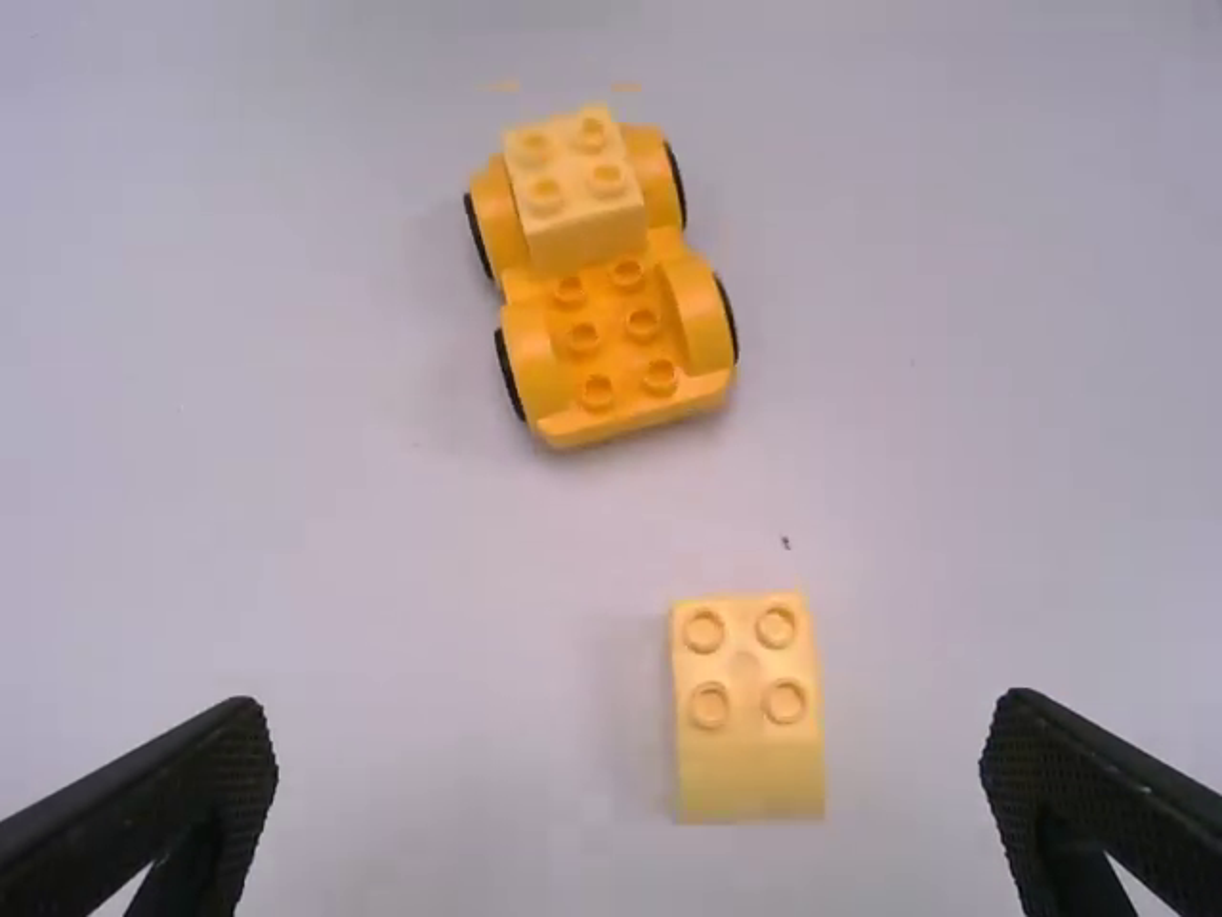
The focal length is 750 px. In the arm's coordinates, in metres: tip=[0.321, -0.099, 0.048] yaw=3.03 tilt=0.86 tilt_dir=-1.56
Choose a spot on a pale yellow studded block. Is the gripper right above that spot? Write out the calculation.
Pale yellow studded block: pixel (749, 702)
Going straight down, the gripper lands at: (677, 750)
Gap right in the image ≈ 0.016 m
Gap up in the image ≈ 0.010 m
Image right, in the arm's axes = (cos(yaw), sin(yaw)) = (cos(3.03), sin(3.03)) = (-0.994, 0.111)
Image up, in the arm's axes = (-sin(yaw), cos(yaw)) = (-0.111, -0.994)
Move = gap right * image right + gap up * image up = 0.016 * (-0.994, 0.111) + 0.010 * (-0.111, -0.994) = (-0.017, -0.008) m
New position = tip + move = (0.321, -0.099) + (-0.017, -0.008) = (0.304, -0.107) m
Distance to move = sqrt((-0.017)^2 + (-0.008)^2) = 0.019 m
Lined up (within 0.02 m)? 0.019 < 0.02, so yes
